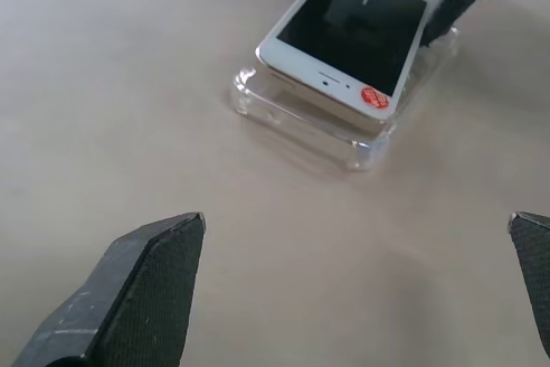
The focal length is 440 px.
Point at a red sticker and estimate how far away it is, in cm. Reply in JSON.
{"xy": [375, 97], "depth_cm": 16.3}
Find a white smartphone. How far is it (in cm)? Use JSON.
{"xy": [342, 49], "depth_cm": 17.3}
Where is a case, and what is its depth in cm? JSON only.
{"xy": [357, 150], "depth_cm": 15.9}
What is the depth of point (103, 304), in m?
0.061
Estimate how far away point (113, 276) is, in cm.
6.5
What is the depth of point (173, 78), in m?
0.161
